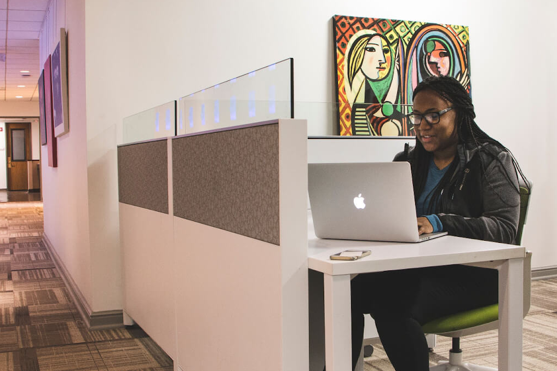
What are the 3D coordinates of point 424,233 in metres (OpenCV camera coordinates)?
(0.43, 0.14, 1.97)

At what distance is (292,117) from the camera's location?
69.9 inches

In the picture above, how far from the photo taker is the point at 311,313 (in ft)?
7.33

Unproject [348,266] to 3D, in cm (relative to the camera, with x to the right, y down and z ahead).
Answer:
(16, 19, 157)

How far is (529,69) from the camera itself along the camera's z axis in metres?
4.92

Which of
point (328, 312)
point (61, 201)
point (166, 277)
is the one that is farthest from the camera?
point (61, 201)

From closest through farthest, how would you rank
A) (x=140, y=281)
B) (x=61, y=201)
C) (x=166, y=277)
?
(x=166, y=277) < (x=140, y=281) < (x=61, y=201)

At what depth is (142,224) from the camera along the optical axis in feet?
10.7

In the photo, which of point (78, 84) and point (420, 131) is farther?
point (78, 84)

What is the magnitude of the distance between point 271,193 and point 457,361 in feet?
3.59

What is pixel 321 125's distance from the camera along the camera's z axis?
4000 mm

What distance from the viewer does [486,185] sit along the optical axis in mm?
2105

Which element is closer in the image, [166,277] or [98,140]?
[166,277]

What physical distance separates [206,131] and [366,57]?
2386 mm

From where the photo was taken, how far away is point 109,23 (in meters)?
3.84

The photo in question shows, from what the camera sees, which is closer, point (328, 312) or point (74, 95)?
point (328, 312)

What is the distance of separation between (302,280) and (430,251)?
13.3 inches

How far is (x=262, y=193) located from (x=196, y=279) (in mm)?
730

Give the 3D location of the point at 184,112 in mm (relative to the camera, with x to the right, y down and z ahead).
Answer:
(-374, -293, 2752)

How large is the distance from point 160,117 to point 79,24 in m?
1.27

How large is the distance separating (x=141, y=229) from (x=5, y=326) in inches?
47.7

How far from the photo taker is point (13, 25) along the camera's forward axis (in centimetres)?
714

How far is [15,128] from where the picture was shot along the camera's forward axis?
63.6 ft
